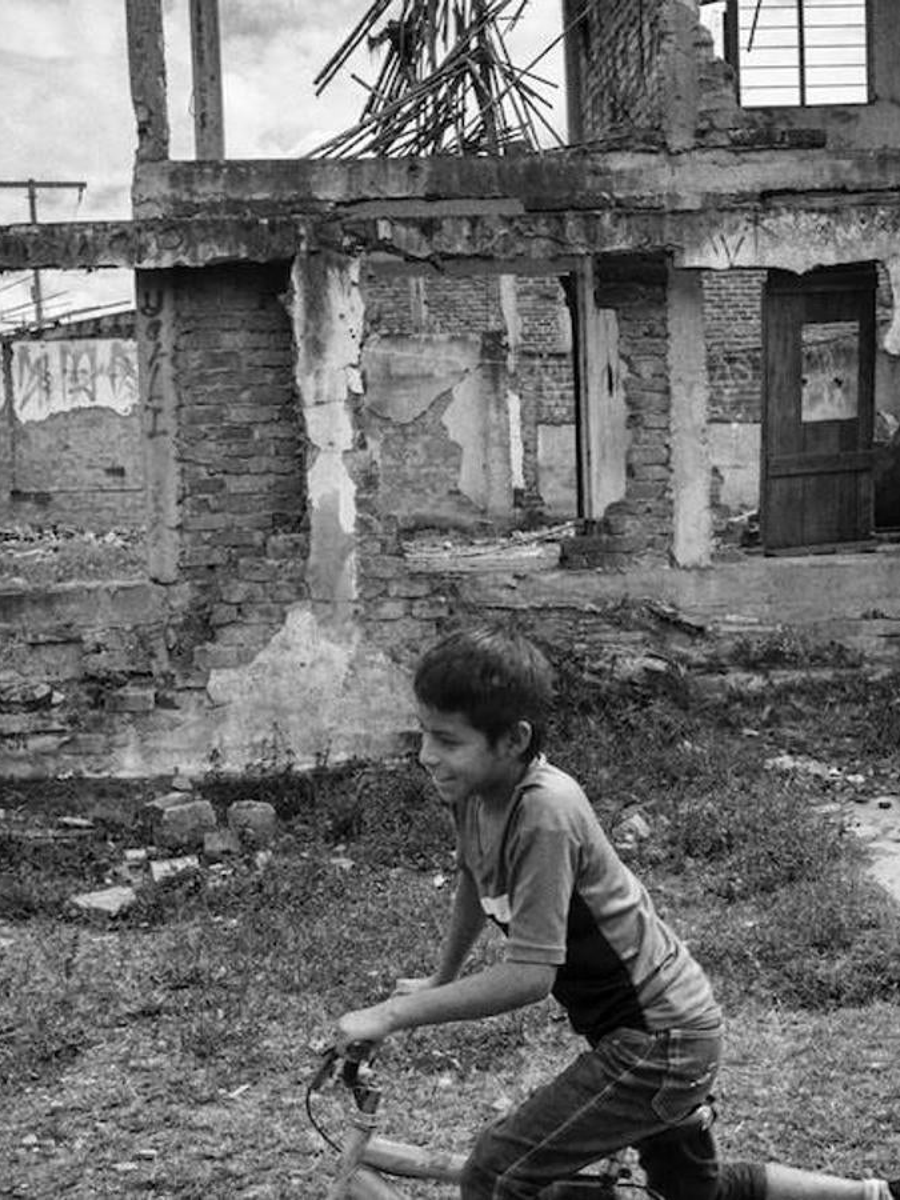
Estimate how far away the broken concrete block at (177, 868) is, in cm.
656.2
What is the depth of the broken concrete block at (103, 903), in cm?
615.6
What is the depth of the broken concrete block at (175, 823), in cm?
717.6
